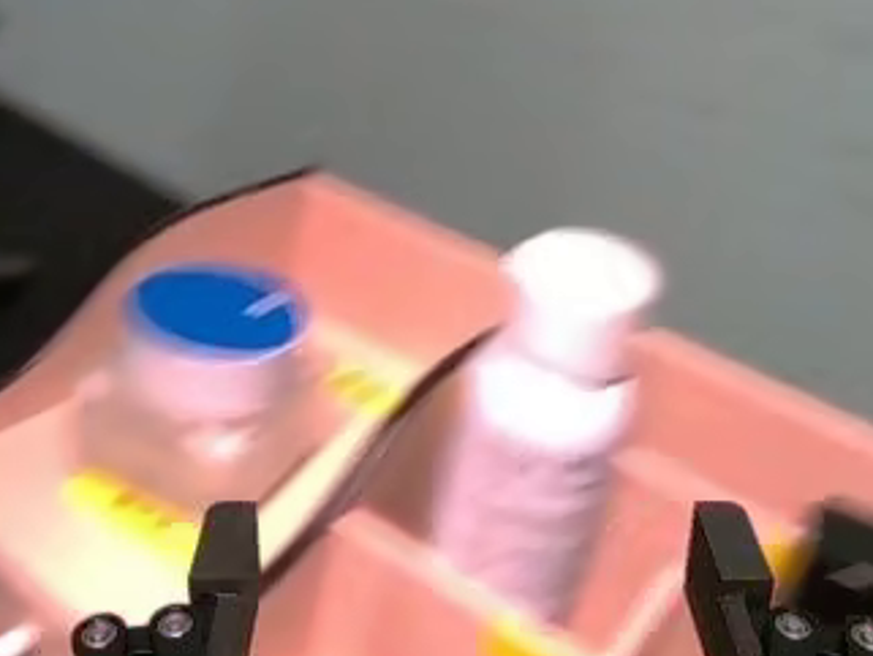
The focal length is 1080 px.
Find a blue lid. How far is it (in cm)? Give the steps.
Position in the image: (199, 306)
Opposite edges: (130, 294), (301, 323)
Size in the image = sqrt((301 - 130)^2 + (323 - 294)^2) = 173 px
Physical size ≈ 5.1 cm
Distance from the camera = focal length * physical size / size in the image = 1080 * 5.1 / 173 = 31.8 cm
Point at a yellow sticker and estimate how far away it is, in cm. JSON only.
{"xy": [515, 646], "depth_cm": 26.7}
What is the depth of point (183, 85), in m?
0.694
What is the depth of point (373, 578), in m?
0.288
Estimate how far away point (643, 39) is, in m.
0.502
